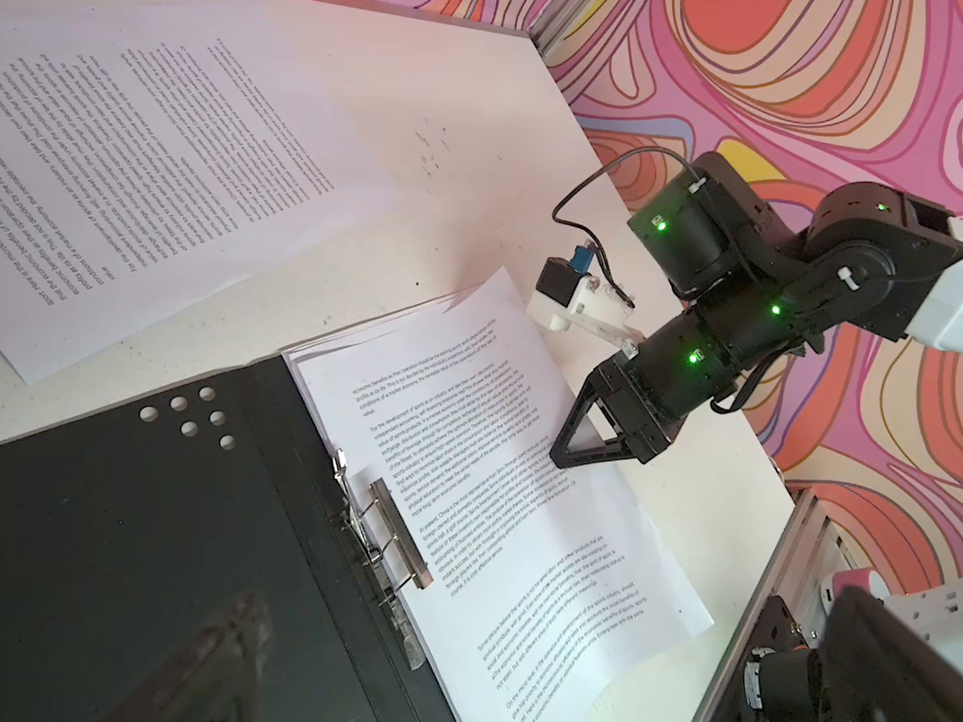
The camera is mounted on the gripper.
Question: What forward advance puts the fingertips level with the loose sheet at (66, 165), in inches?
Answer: 11.2 inches.

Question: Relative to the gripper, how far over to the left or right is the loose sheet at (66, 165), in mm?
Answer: Left 288 millimetres.

